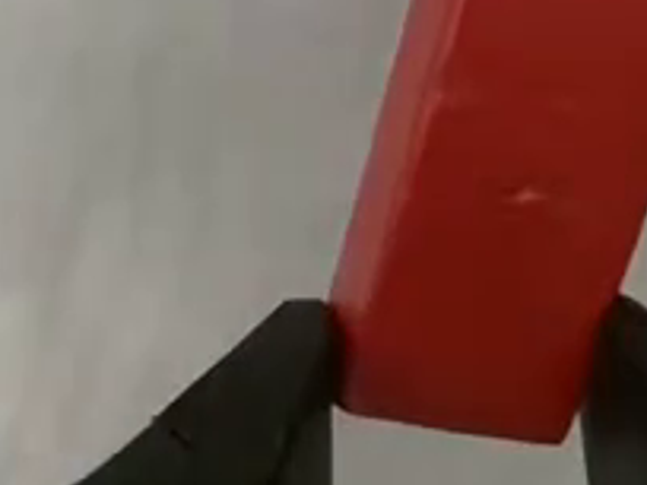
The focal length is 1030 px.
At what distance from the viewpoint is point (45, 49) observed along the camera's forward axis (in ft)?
0.637

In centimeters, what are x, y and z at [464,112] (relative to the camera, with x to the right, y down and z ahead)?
(1.2, -1.1, 8.4)

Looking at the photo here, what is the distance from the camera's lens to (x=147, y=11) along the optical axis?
0.206m

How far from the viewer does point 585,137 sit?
0.278ft

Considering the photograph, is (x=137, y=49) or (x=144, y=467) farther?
(x=137, y=49)

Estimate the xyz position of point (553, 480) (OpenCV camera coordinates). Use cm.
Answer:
(4.6, 4.7, 20.7)

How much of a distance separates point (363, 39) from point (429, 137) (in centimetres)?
14.7

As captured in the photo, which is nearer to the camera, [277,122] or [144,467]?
[144,467]

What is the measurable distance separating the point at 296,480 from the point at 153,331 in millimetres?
107

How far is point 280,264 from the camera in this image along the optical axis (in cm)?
19.9

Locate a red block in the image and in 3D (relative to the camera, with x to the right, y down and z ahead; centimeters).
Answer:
[578, 36], at (2.1, -1.7, 8.3)

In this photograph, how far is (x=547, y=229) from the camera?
8.7 cm

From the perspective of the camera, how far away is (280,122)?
0.689 ft

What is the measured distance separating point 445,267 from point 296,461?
2.0cm

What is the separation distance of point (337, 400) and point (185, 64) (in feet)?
0.418

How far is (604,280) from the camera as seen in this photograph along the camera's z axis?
0.289ft

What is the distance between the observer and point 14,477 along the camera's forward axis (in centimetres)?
16.8
